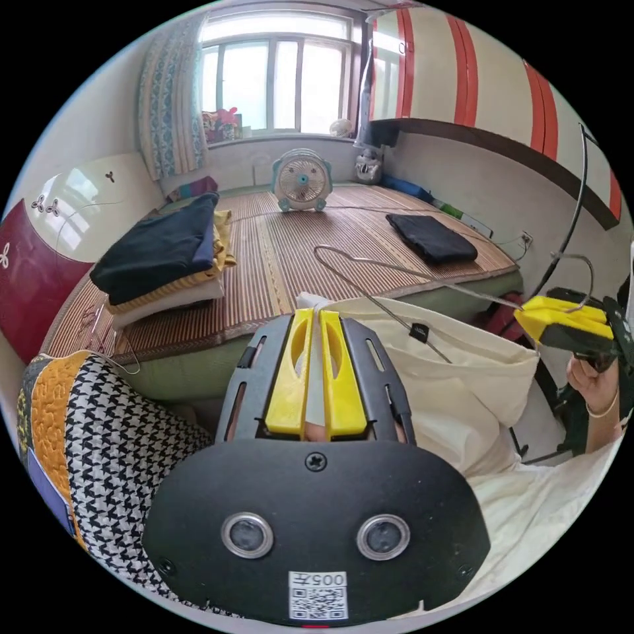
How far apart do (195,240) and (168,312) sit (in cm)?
27.4

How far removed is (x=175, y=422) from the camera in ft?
1.359

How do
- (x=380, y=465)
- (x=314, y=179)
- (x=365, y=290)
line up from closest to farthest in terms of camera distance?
(x=380, y=465) → (x=365, y=290) → (x=314, y=179)

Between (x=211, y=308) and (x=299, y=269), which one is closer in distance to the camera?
(x=211, y=308)

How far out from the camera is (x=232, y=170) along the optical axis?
59.16 inches

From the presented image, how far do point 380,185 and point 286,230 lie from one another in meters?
1.742

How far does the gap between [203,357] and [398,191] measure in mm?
2246

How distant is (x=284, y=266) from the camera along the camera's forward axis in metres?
0.621

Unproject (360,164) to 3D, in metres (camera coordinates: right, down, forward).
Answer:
(0.491, -1.854, 1.712)

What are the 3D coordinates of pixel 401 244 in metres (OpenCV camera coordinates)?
(0.389, -0.359, 0.779)

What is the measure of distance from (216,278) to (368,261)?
51.5cm

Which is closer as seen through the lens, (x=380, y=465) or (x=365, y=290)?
(x=380, y=465)

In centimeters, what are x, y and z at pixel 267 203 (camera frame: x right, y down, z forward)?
(-36.5, -84.2, 115.0)

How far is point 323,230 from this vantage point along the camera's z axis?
2.720ft

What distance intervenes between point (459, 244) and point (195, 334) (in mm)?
1157

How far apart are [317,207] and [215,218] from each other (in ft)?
2.204

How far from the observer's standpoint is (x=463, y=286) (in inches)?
24.71

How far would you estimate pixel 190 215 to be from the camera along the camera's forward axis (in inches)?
17.36

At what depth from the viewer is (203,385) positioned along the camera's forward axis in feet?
1.349

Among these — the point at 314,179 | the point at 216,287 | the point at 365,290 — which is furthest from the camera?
the point at 314,179

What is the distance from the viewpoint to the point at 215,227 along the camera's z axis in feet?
1.646

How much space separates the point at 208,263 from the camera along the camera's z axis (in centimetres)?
35.7

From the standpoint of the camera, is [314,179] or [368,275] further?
[314,179]
